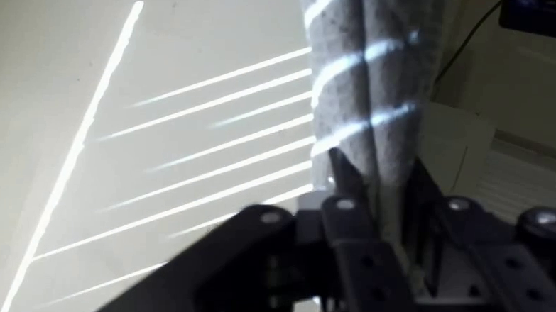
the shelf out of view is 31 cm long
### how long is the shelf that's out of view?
the shelf is 31 cm long.

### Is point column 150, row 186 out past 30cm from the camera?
yep

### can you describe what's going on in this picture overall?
a dark gripper at the bottom is holding up some greyish, fabric-like material. behind it is a pale surface crossed by bright slanted stripes of light, and the right side is dimmer with a dark object in the top corner.

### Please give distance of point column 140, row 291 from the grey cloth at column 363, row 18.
Approximately 8.8cm.

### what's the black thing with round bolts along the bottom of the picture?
the robot's gripper

